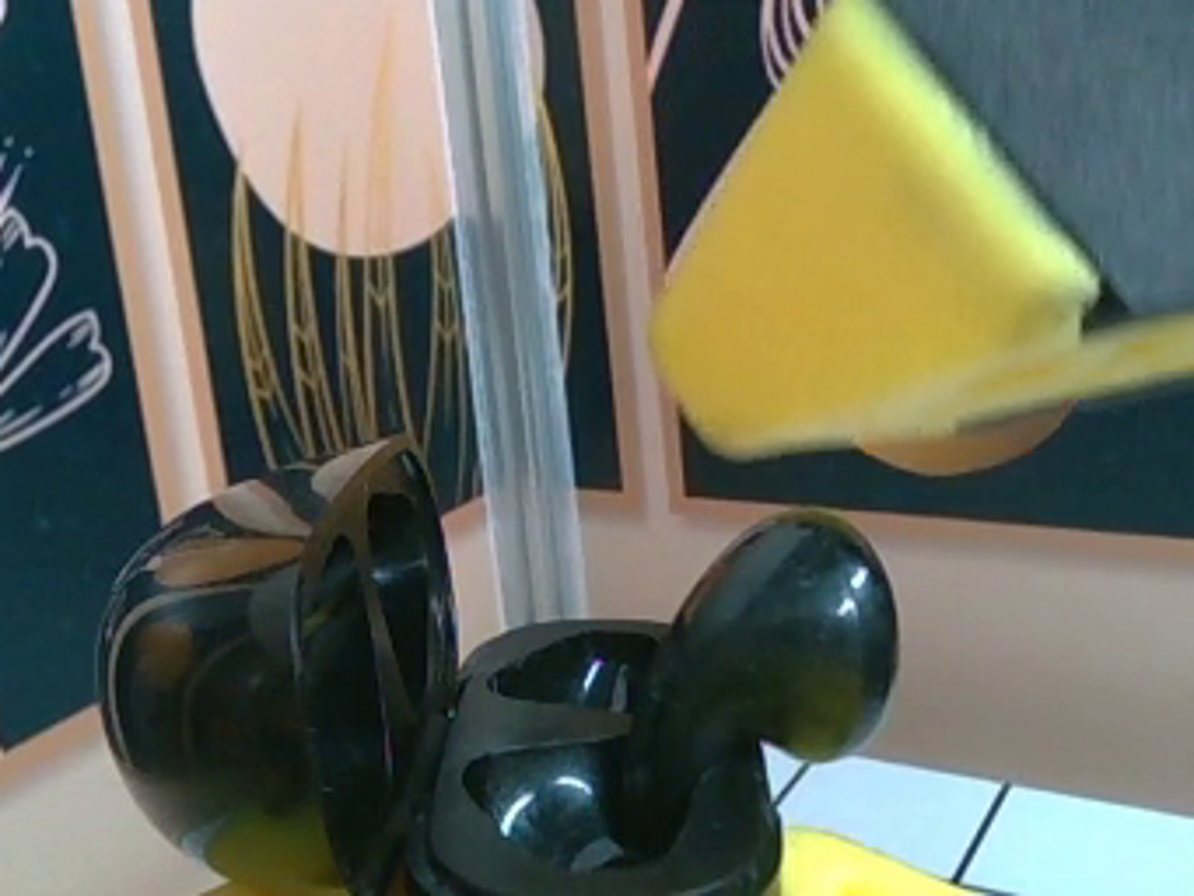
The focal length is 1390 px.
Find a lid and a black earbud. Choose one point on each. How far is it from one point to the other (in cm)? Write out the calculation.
Lid: at (278, 652), depth ≈ 6.9 cm
Black earbud: at (775, 652), depth ≈ 8.3 cm
Difference in the image plane ≈ 2.7 cm
Depth difference = 8.3 - 6.9 = 1.4 cm
Distance = √(difference in the image plane² + depth difference²) = √(2.7² + 1.4²) = 3.0 cm
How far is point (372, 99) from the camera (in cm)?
76.2
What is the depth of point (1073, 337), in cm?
10.7
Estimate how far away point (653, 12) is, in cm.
77.0
